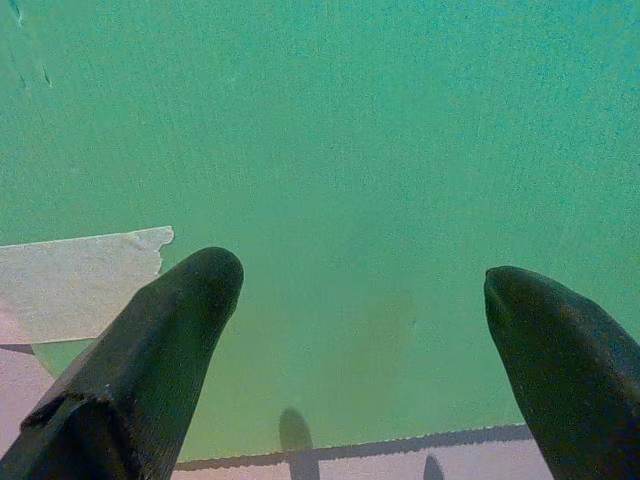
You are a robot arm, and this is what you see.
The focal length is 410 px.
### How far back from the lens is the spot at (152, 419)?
Approx. 6.3 cm

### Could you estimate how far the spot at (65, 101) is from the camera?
Approx. 12.4 cm

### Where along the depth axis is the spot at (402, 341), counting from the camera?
Approx. 19.3 cm

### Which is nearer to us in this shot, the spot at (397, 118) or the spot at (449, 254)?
The spot at (397, 118)

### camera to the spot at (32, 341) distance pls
Approx. 17.5 cm

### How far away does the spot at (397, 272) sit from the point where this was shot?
Approx. 17.2 cm

